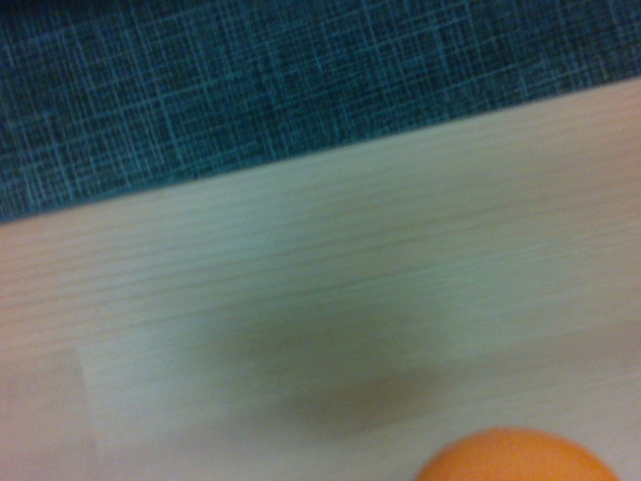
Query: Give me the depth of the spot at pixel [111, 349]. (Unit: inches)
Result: About 8.2 inches.
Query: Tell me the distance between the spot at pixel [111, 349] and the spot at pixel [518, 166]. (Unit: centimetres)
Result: About 13.8 centimetres.
